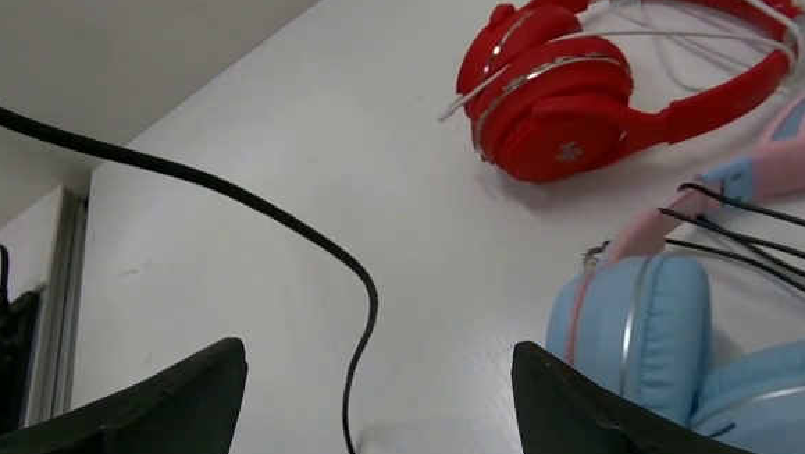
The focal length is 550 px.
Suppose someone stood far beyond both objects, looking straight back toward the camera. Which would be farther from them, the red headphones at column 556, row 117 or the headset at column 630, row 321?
the headset

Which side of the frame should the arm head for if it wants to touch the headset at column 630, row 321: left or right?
right

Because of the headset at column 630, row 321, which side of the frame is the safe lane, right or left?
left

